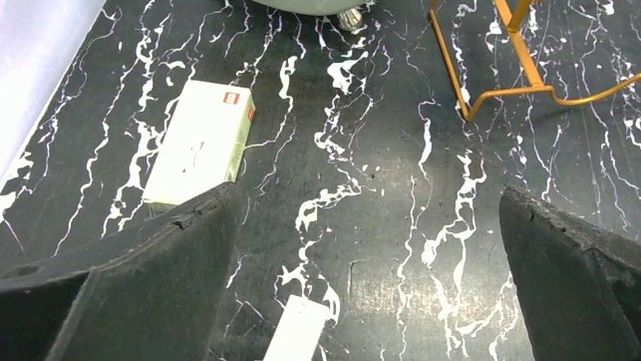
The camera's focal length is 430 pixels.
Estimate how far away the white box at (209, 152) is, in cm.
33.3
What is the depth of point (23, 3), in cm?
38.3
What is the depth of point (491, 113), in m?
0.430
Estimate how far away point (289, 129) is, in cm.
39.9
